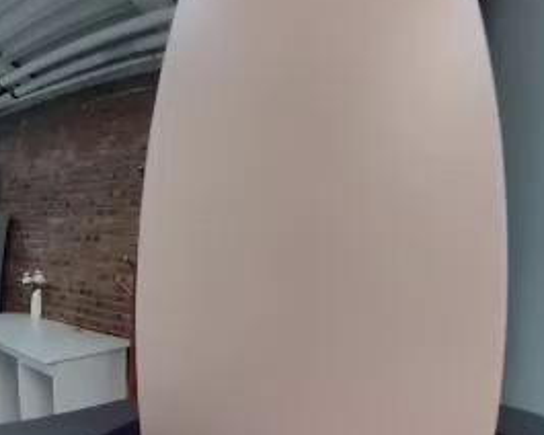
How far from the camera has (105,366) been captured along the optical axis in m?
1.407

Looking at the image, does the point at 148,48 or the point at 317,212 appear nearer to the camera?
the point at 317,212

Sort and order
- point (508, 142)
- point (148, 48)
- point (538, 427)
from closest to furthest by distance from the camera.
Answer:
point (538, 427)
point (508, 142)
point (148, 48)

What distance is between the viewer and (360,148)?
62 mm

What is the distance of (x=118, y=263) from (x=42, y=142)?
1452 mm

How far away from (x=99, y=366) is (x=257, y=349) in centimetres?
172.3

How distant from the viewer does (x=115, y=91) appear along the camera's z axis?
7.164ft

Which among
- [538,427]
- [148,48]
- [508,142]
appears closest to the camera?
[538,427]

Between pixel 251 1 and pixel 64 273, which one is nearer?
pixel 251 1

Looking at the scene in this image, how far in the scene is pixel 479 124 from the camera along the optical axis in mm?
60

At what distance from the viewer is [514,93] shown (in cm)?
107.6

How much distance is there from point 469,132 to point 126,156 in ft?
7.259

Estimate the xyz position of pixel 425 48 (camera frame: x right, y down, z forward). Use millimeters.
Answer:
(36, -42, 66)

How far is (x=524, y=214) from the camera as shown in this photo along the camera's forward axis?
1.033 m

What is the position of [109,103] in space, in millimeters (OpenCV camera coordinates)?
(-1211, -849, 2172)

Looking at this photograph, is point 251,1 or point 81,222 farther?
point 81,222

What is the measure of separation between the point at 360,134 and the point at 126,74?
2630 mm

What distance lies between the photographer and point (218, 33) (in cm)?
7.5

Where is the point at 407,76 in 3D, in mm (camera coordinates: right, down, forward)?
(30, -33, 64)

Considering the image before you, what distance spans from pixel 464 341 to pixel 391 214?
3.0cm

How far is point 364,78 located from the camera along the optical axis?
66 mm

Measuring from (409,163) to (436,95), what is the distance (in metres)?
0.019

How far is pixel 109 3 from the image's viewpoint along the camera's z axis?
75.38 inches
